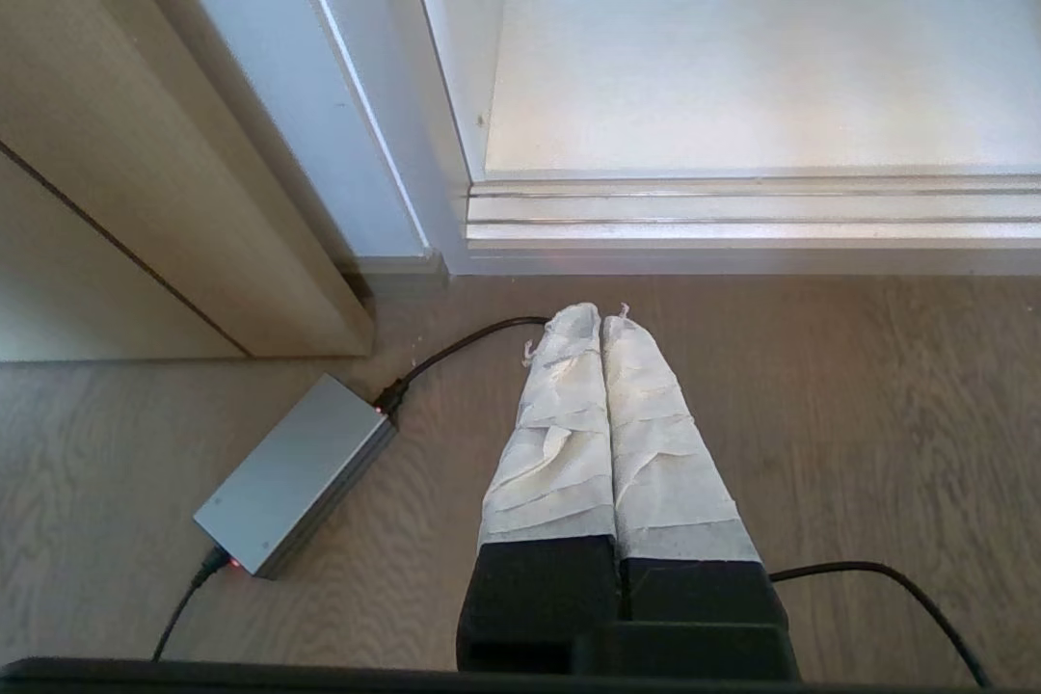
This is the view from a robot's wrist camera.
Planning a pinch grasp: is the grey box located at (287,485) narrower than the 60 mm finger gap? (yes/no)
No
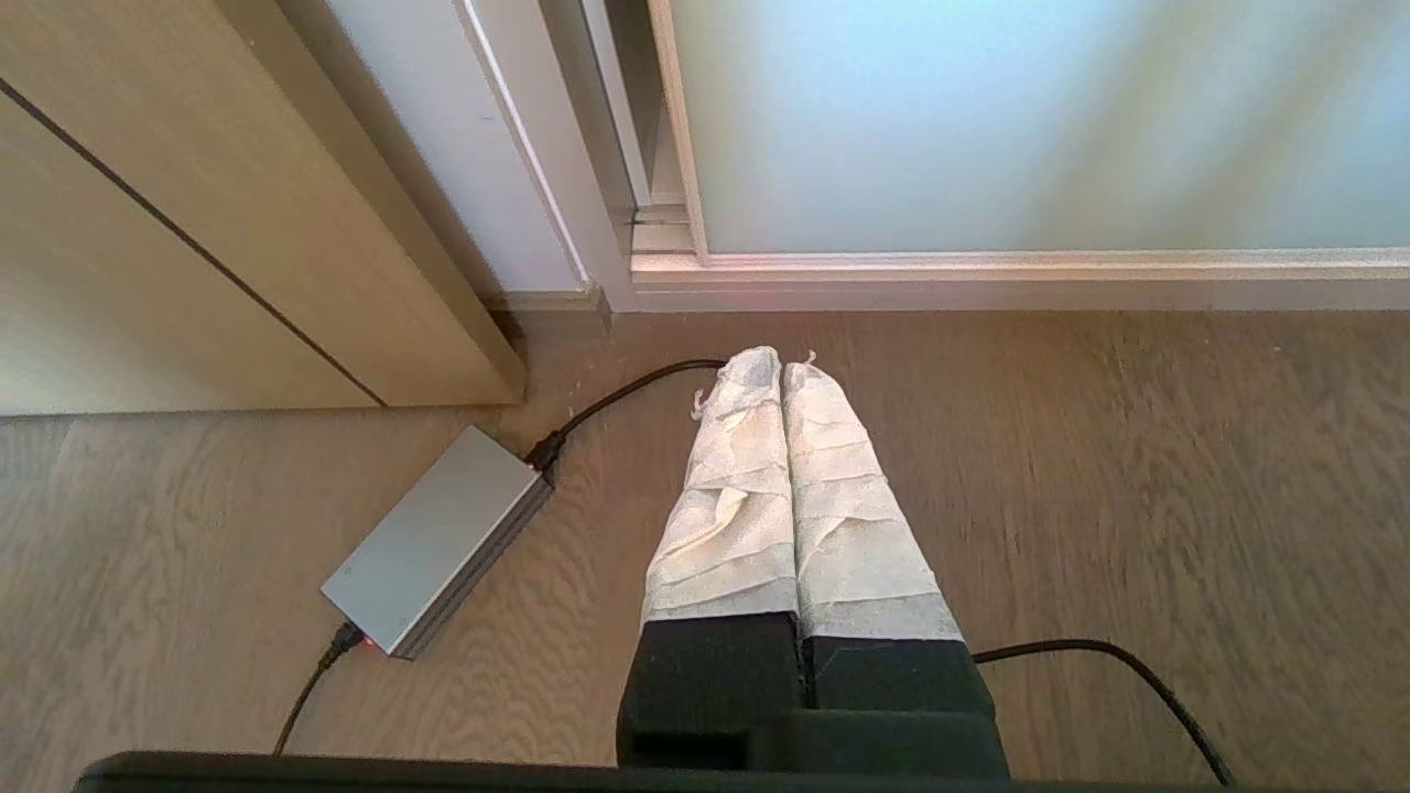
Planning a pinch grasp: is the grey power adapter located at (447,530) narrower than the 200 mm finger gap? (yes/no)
Yes
